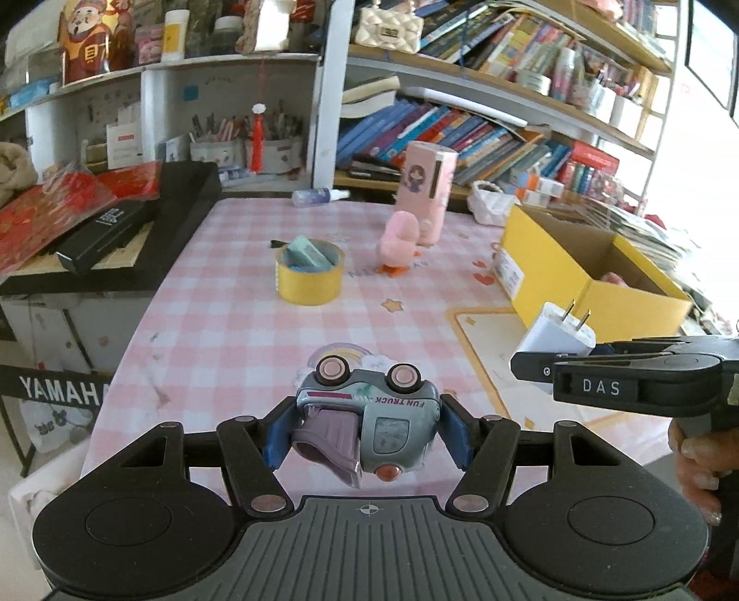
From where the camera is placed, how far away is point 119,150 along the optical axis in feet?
1.933

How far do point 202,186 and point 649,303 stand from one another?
0.728 meters

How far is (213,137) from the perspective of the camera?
0.705 m

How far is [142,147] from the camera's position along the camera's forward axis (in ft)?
1.932

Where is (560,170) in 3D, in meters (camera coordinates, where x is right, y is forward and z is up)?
(0.526, 0.794, 0.413)

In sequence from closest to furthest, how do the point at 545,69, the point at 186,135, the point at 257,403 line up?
1. the point at 257,403
2. the point at 545,69
3. the point at 186,135

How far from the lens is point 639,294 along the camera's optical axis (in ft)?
1.018

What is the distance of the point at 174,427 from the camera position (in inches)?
3.33

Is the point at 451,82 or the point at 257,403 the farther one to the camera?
the point at 451,82

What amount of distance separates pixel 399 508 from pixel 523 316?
420mm

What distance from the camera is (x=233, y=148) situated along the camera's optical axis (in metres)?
0.717

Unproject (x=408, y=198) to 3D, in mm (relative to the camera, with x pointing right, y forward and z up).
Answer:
(59, 529, 193)

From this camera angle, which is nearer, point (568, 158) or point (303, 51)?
point (303, 51)

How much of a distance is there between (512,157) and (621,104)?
365mm

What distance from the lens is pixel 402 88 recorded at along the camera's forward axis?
0.648 metres

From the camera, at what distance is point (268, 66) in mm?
708

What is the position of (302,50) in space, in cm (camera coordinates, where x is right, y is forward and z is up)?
(-14.8, 56.1, 57.2)

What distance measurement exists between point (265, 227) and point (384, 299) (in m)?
0.263

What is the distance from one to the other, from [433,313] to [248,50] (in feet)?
1.838

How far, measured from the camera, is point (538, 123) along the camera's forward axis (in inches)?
31.83

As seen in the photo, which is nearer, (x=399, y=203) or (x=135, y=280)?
(x=135, y=280)

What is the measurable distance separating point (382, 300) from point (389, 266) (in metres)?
0.065

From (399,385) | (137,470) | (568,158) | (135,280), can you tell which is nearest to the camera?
(137,470)
